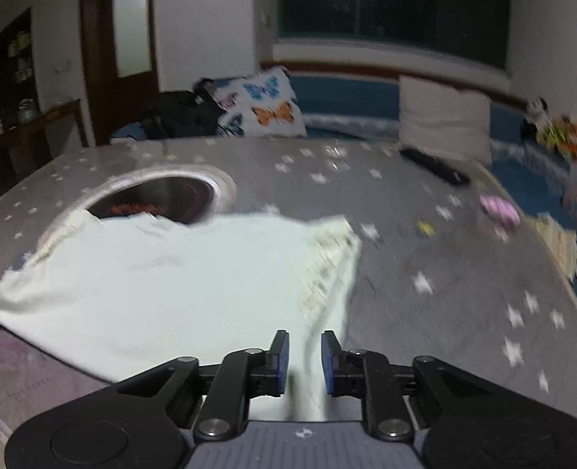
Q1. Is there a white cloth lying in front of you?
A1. Yes, there is.

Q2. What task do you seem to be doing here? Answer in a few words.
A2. Folding a white cloth

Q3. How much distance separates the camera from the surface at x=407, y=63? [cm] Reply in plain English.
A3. 212.8cm from the camera.

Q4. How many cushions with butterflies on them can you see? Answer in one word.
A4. One

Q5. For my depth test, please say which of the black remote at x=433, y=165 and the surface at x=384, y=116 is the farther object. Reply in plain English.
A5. The surface at x=384, y=116 is further.

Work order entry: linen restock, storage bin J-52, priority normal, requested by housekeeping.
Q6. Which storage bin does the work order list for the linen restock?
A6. Bin J-52

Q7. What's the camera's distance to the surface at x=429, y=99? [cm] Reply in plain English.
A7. It's 155.6cm away.

